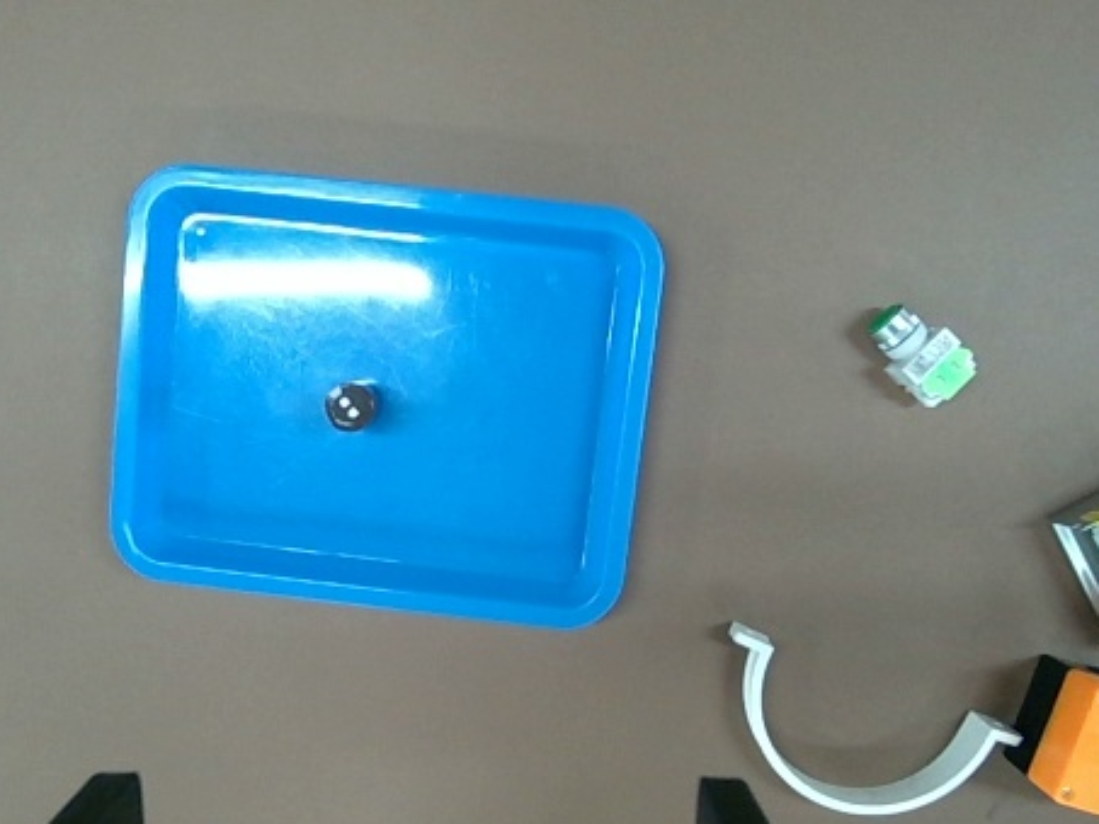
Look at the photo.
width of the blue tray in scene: 13.1in
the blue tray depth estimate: 24.0in
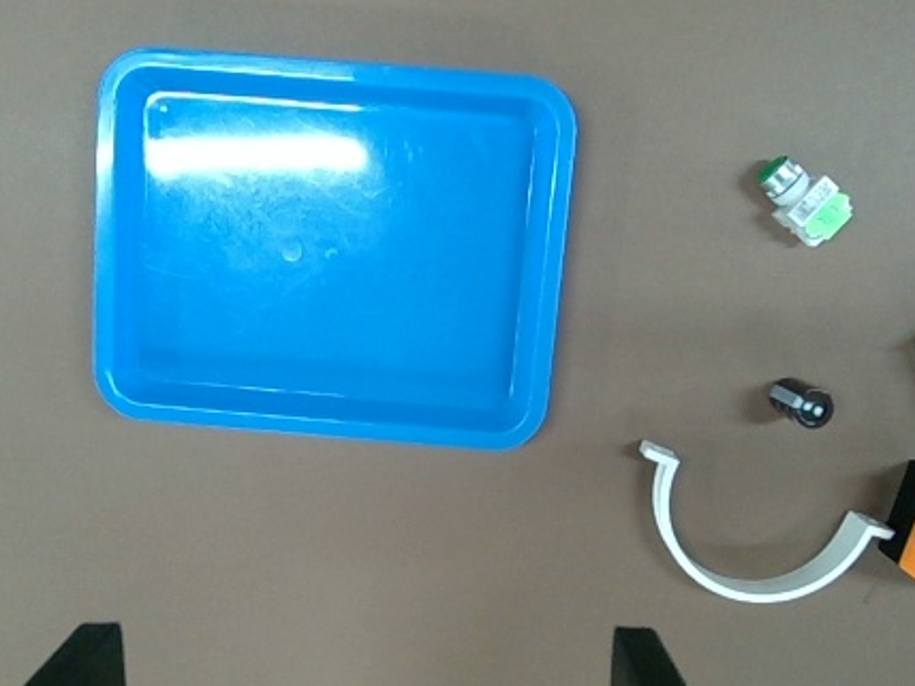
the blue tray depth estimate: 24.2in
